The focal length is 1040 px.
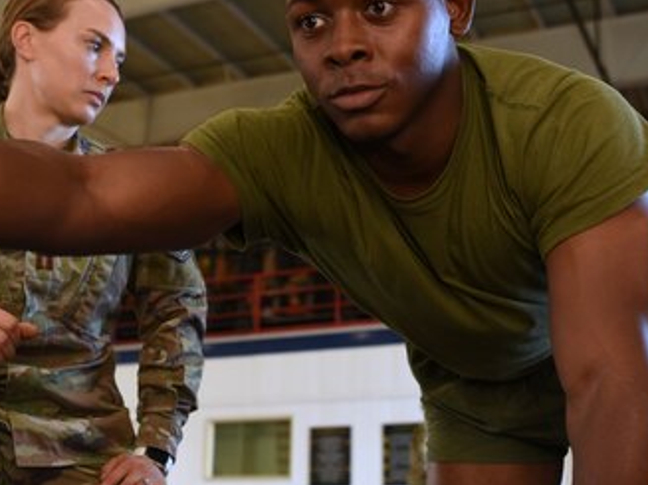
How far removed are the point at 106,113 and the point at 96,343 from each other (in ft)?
34.1

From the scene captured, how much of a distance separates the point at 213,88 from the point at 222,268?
267 cm

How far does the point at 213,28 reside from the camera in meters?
10.3

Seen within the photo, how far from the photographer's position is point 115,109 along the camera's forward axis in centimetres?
1173

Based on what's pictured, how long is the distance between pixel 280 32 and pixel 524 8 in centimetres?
232

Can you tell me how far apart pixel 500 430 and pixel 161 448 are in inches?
22.7

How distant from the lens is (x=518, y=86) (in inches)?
52.3

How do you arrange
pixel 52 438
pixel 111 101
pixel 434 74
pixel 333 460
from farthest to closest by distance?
1. pixel 111 101
2. pixel 333 460
3. pixel 52 438
4. pixel 434 74

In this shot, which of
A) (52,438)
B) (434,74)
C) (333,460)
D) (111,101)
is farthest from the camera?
(111,101)

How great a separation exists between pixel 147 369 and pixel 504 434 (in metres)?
0.63

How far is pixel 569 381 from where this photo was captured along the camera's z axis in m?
1.10

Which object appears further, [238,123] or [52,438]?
[52,438]

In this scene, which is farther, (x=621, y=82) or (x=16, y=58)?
(x=621, y=82)

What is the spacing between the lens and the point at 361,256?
4.42 feet

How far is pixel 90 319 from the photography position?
184 cm

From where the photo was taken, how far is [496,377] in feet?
5.38

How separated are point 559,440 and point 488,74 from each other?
27.9 inches

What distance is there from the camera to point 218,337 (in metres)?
9.68

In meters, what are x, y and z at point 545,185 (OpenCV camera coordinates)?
(0.25, -0.06, 1.20)

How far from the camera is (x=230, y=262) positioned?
42.9 ft

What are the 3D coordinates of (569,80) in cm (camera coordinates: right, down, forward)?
(30, -20, 131)

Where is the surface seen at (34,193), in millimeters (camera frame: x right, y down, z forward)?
(-289, -49, 1027)

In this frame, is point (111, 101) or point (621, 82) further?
point (111, 101)
